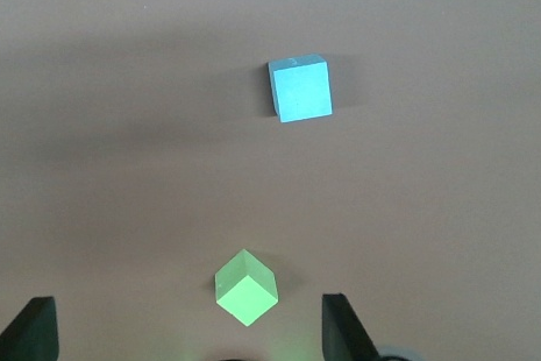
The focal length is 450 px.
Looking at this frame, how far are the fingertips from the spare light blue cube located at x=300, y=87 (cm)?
About 36.1 centimeters straight-line.
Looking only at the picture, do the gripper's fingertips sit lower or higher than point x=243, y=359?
The gripper's fingertips are higher in the picture.
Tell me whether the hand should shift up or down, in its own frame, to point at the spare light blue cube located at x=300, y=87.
You'd move up.
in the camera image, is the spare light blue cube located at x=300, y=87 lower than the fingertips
No.
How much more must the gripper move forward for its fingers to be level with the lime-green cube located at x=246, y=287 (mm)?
Estimated 401 millimeters.
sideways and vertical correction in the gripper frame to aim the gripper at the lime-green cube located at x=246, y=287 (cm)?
It's 4.8 centimeters right and 18.6 centimeters down in the gripper's frame.
